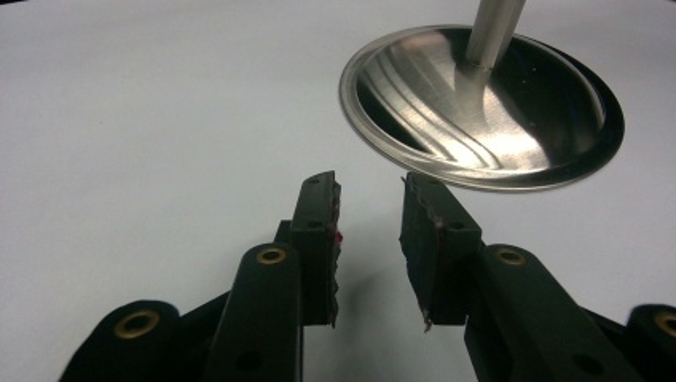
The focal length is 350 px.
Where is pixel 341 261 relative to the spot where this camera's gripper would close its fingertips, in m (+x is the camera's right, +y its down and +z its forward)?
(-0.009, 0.019, 0.012)

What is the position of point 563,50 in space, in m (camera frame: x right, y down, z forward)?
(0.143, -0.089, 0.216)

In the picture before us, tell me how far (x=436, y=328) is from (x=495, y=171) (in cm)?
7.5

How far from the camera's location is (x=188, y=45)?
0.23 meters

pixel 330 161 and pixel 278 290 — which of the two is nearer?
pixel 278 290

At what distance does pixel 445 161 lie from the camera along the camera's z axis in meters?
0.15

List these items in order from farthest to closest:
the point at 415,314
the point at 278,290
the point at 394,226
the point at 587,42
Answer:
the point at 587,42 → the point at 394,226 → the point at 415,314 → the point at 278,290

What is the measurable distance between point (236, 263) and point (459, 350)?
3.13 inches

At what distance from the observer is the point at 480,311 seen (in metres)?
0.06

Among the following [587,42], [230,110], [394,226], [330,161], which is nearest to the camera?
[394,226]

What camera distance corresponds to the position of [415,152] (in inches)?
6.07

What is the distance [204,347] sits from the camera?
62 millimetres

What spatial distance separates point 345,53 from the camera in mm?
218

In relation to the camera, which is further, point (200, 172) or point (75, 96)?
point (75, 96)

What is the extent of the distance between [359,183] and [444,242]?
0.08m

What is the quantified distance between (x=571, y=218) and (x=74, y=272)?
0.19m

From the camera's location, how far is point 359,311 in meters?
0.11

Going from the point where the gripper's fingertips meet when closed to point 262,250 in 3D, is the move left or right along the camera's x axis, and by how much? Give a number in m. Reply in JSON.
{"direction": "left", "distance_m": 0.026}

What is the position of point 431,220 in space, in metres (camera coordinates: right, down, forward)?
(0.020, 0.006, 0.075)

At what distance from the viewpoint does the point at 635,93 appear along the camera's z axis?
18.6 centimetres

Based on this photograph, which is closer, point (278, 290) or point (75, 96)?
point (278, 290)

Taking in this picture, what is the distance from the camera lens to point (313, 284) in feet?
0.24

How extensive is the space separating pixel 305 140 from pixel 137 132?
0.278 ft

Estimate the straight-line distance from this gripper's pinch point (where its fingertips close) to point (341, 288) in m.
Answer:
0.03

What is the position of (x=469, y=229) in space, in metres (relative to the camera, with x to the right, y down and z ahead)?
(0.027, 0.008, 0.070)

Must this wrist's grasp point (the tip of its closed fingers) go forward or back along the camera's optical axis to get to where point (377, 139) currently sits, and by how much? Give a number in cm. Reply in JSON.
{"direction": "forward", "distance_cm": 4.8}

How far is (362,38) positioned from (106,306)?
0.20m
